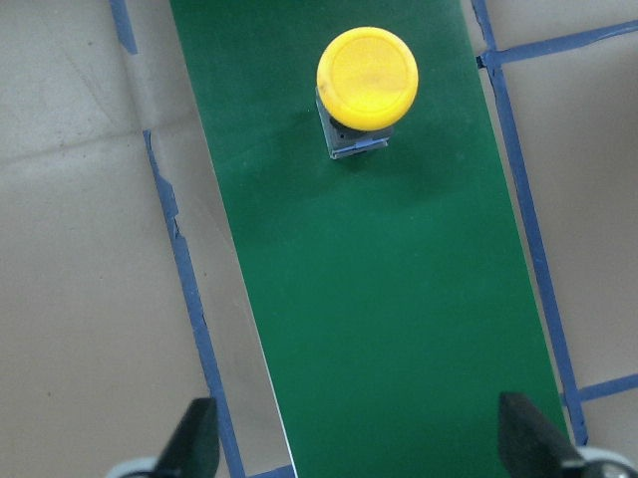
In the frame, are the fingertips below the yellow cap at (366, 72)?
Yes
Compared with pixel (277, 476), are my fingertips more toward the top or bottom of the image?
Top
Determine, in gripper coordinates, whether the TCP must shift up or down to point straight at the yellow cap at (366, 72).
Up
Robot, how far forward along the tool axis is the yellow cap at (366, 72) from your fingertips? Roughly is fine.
2 inches
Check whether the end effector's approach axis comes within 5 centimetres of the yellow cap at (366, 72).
No
